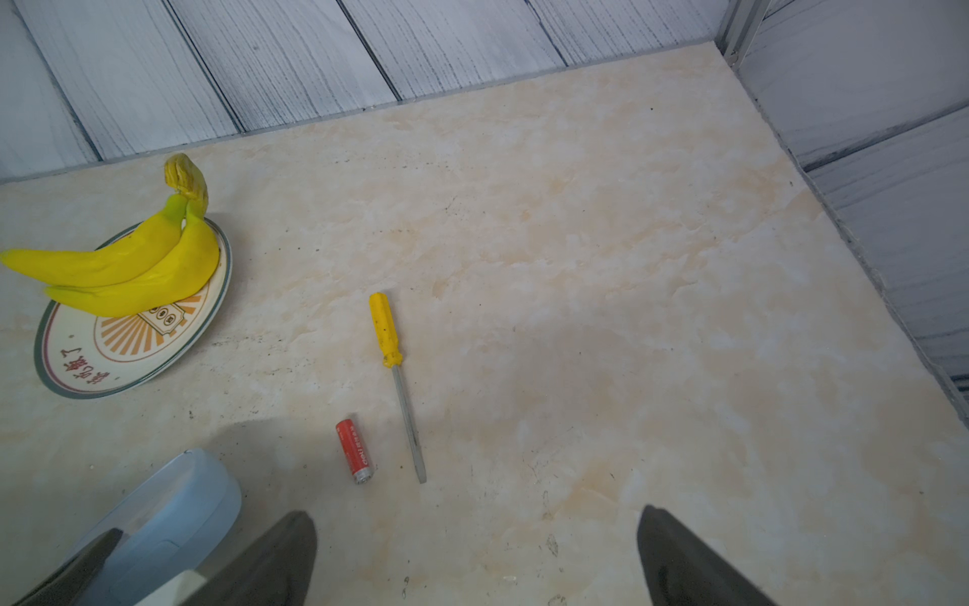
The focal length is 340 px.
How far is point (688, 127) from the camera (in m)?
0.368
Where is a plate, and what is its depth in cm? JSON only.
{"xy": [96, 356], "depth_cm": 32.8}
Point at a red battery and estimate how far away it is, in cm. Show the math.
Position in the image: (351, 443)
Edges: (343, 421), (365, 481)
Apparent size = √((365 − 343)² + (481 − 421)²) = 64 px
True size ≈ 4.7 cm
Depth = focal length × true size / apparent size = 340 × 4.7 / 64 = 25.0 cm
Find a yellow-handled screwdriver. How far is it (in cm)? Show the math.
Position in the image: (385, 329)
Edges: (376, 293), (424, 482)
Apparent size = √((424 − 376)² + (482 − 293)²) = 195 px
True size ≈ 15.6 cm
Depth = focal length × true size / apparent size = 340 × 15.6 / 195 = 27.2 cm
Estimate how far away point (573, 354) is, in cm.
28.0
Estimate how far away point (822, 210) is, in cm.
30.5
